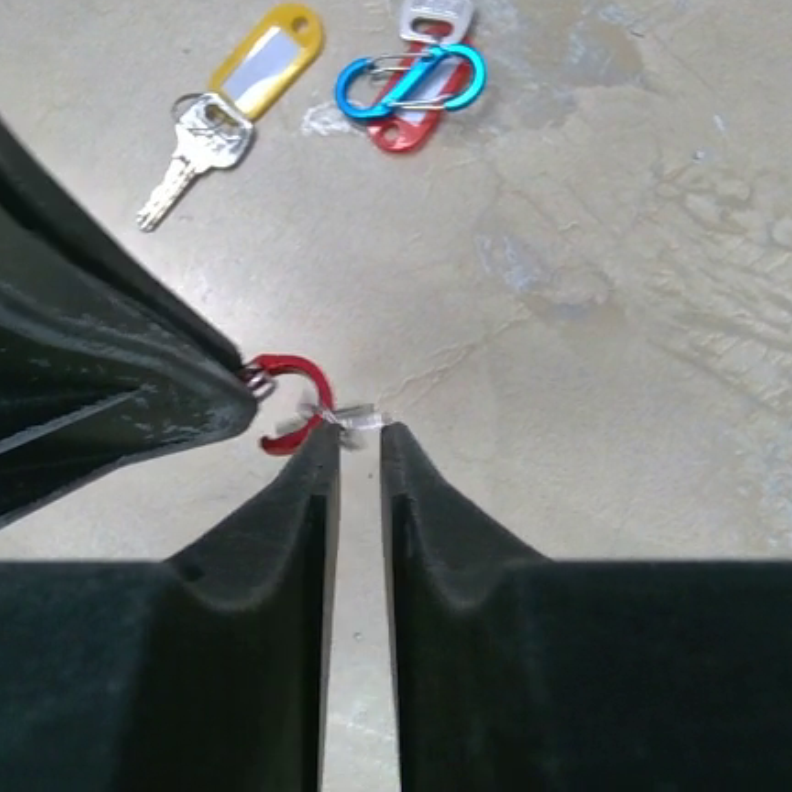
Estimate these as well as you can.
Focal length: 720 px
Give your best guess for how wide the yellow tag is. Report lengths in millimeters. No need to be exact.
23 mm
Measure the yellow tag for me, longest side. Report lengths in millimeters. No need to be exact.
43 mm
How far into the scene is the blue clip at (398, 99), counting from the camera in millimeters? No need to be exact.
242 mm
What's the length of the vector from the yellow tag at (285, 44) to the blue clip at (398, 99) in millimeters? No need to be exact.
47 mm
